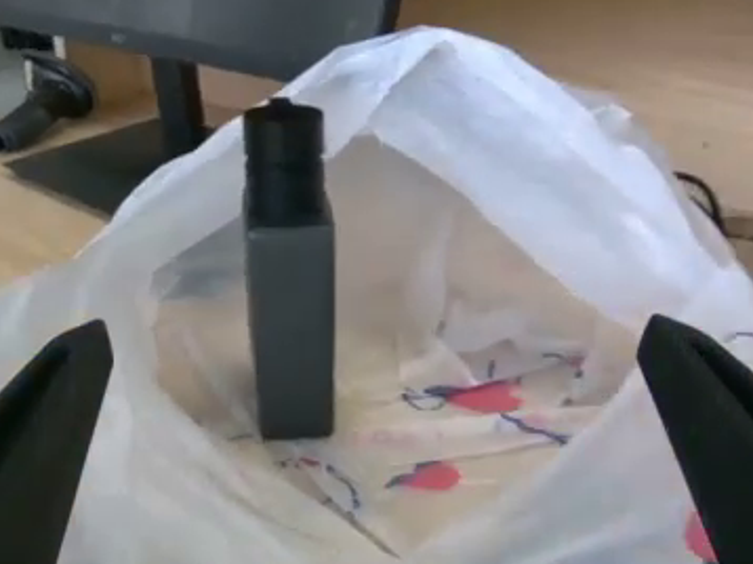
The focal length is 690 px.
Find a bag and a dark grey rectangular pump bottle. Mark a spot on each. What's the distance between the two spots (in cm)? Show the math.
Bag: pixel (465, 539), depth ~ 24.5 cm
Dark grey rectangular pump bottle: pixel (287, 211), depth ~ 28.0 cm
Offset in the image plane ~ 14.2 cm
Depth offset = 28.0 - 24.5 = 3.5 cm
Distance = sqrt(offset in the image plane**2 + depth offset**2) = sqrt(14.2**2 + 3.5**2) = 14.6 cm
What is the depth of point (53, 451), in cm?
10.0
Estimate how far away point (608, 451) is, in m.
0.251
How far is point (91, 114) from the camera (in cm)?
78.1
